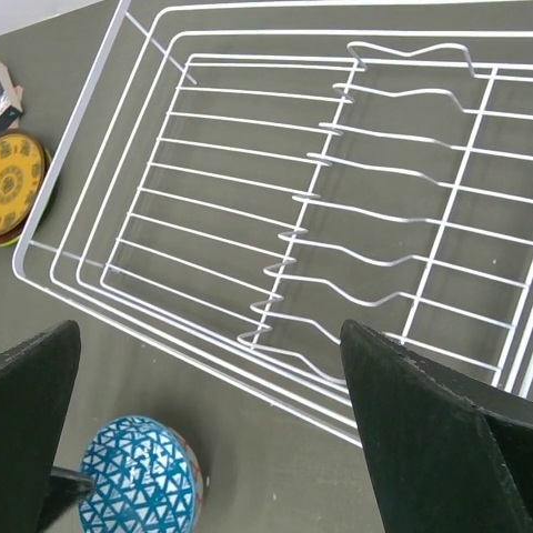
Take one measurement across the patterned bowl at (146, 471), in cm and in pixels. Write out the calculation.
Physical span ~ 8.8 cm
Opposite edges: (89, 474), (200, 474)
Apparent span = 200 - 89 = 111 px
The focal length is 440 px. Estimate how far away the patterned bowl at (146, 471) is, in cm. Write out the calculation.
Depth = focal length * physical span / apparent span = 440 * 8.8 / 111 = 34.9 cm
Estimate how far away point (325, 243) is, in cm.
38.2
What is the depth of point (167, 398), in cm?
41.6
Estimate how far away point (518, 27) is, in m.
0.354
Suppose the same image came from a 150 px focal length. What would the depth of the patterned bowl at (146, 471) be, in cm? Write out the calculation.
Depth = focal length * physical span / apparent span = 150 * 8.8 / 111 = 11.9 cm
